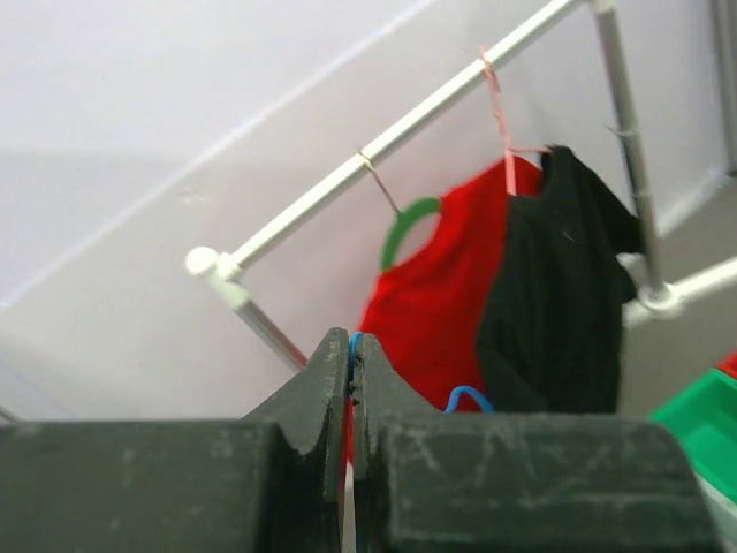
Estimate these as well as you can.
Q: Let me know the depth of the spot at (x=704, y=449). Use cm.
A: 64.2
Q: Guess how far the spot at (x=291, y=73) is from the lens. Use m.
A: 0.620
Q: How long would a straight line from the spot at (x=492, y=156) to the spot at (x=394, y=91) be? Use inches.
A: 7.3
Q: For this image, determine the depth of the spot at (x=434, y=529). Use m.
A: 0.030
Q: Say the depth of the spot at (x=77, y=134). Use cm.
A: 55.1
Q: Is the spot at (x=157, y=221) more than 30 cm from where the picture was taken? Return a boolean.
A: True
